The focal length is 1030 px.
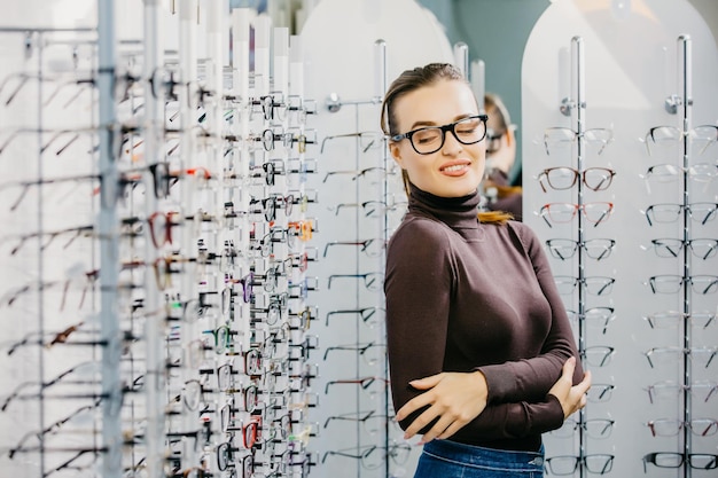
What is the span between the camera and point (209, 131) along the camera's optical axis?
2.41m

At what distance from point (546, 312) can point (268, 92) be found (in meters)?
1.62

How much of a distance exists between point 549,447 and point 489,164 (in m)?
1.82

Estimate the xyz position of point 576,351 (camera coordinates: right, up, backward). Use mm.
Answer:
(480, -248, -2270)

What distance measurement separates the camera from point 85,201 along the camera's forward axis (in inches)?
85.4

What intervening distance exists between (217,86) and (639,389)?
2672 mm

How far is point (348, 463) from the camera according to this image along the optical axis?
14.1 feet

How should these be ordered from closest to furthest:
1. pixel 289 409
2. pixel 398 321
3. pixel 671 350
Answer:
pixel 398 321 → pixel 289 409 → pixel 671 350

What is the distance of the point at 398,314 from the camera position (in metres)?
1.88

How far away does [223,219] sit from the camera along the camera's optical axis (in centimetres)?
245

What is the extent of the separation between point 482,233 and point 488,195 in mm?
3619

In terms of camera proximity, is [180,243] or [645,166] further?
[645,166]

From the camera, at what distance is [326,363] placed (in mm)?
4348

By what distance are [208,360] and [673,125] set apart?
8.77 ft

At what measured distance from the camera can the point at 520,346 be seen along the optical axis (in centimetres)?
204

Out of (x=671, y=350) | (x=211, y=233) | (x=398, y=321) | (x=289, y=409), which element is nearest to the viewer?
(x=398, y=321)

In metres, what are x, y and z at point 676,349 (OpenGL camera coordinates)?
(1.32, -0.46, -4.28)

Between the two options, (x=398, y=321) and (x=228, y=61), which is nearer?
(x=398, y=321)

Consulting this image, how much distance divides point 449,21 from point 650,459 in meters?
2.97

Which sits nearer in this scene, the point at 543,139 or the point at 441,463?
the point at 441,463

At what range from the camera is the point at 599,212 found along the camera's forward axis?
4.32 m

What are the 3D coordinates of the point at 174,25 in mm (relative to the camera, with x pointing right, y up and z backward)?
(-603, 699, -3367)

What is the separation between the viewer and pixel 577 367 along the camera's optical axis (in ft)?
7.28
